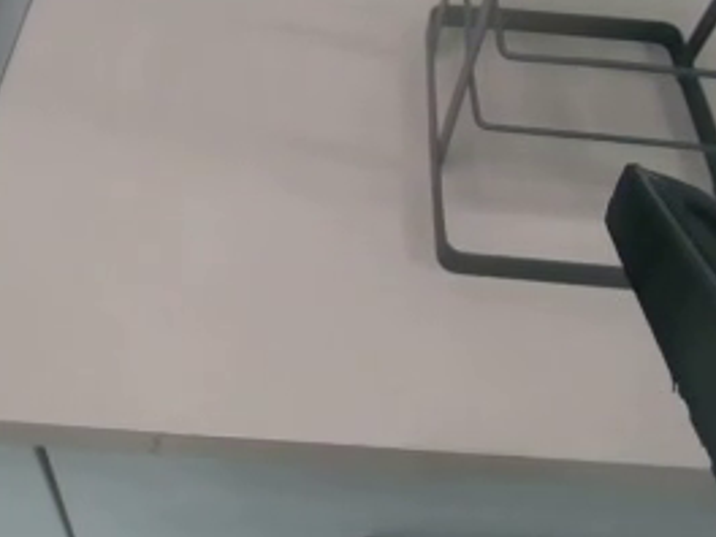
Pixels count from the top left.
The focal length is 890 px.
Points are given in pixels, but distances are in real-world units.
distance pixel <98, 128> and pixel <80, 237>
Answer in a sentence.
The segment joining pixel <98, 128> and pixel <80, 237> has a length of 0.059 m.
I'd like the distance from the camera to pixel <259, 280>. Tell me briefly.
The distance between the lens and pixel <259, 280> is 0.321 m.
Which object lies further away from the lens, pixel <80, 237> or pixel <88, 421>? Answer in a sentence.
Out of pixel <80, 237> and pixel <88, 421>, the one further from the camera is pixel <80, 237>.
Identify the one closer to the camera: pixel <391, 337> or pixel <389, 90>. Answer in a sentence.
From the camera's viewpoint, the closer of pixel <391, 337> and pixel <389, 90> is pixel <391, 337>.
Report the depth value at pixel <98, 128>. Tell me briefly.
Pixel <98, 128> has a depth from the camera of 0.358 m.
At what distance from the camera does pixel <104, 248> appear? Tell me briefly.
The z-distance from the camera to pixel <104, 248> is 0.319 m.
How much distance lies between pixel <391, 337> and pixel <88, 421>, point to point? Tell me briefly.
Between pixel <391, 337> and pixel <88, 421>, the distance is 0.108 m.
